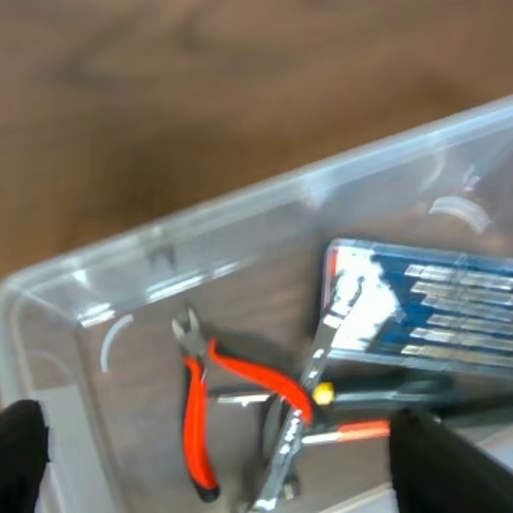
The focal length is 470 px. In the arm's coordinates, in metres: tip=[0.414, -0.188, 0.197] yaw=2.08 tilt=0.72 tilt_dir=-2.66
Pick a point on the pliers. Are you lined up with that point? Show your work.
Pliers: pixel (202, 349)
Going straight down, the gripper lands at: (207, 404)
Gap right in the picture ≈ -0.003 m
Gap up in the picture ≈ 0.033 m
Picture right, in the arm's axes = (cos(yaw), sin(yaw)) = (cos(2.08), sin(2.08)) = (-0.487, 0.873)
Picture up, in the arm's axes = (-sin(yaw), cos(yaw)) = (-0.873, -0.487)
Move = gap right · picture right + gap up · picture up = -0.003 · (-0.487, 0.873) + 0.033 · (-0.873, -0.487) = (-0.027, -0.019) m
New position = tip + move = (0.414, -0.188) + (-0.027, -0.019) = (0.387, -0.207) m
Distance to move = √((-0.027)² + (-0.019)²) = 0.033 m
Lined up (within 0.02 m)? 0.033 ≥ 0.02, so no
